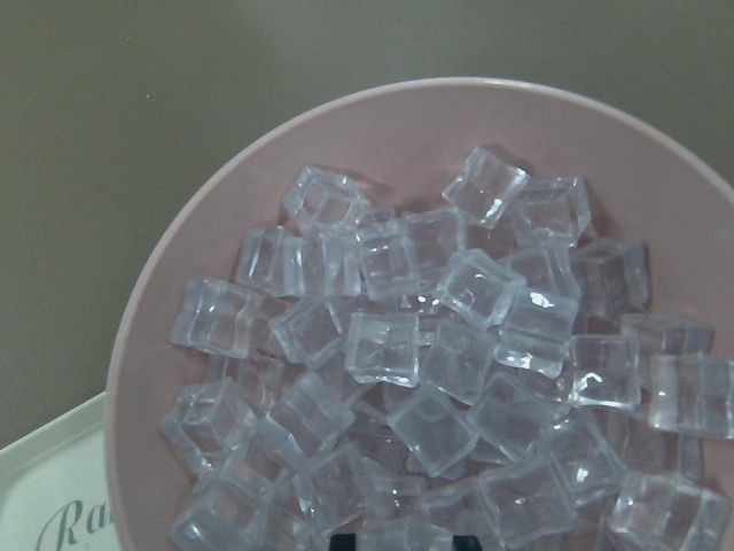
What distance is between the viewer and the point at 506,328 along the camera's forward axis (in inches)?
7.31

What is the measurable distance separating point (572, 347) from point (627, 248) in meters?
0.044

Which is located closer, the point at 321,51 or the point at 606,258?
the point at 606,258

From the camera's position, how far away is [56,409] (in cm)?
26.3

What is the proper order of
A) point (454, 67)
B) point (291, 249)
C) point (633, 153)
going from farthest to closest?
point (454, 67)
point (291, 249)
point (633, 153)

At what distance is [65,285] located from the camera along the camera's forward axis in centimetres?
29.1

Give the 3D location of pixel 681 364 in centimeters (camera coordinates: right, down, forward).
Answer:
(10.1, 2.8, 17.2)

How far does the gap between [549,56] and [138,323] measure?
268mm

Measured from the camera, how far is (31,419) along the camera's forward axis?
262 millimetres

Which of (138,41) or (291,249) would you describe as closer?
(291,249)

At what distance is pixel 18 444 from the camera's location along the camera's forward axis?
0.247m

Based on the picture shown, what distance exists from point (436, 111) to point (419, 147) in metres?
0.017

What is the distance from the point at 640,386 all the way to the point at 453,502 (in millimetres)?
73

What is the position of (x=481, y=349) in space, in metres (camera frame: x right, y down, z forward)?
(0.039, 0.025, 0.186)

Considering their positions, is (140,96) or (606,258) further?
(140,96)

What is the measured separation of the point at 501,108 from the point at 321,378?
116mm

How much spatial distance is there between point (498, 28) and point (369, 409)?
24.9 cm

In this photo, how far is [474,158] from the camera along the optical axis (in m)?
0.205

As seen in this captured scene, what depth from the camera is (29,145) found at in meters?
0.335

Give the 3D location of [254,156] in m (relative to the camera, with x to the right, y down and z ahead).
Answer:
(-0.040, -0.043, 0.187)

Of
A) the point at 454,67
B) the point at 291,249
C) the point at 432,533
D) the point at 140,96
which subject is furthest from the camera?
the point at 140,96

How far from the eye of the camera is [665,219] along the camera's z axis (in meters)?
0.181

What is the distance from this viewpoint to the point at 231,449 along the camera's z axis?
0.602 feet
